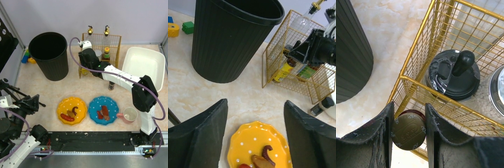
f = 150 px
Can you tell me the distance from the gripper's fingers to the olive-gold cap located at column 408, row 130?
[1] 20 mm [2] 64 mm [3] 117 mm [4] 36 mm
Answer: 4
